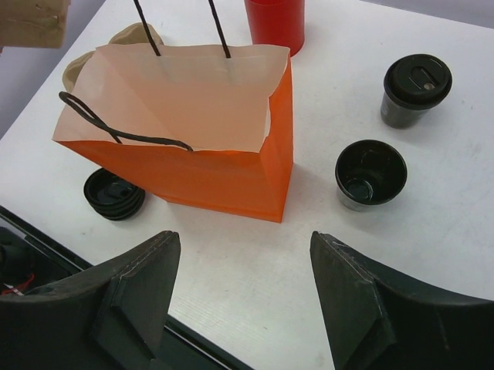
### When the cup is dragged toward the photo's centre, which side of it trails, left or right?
right

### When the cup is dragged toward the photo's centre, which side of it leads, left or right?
left

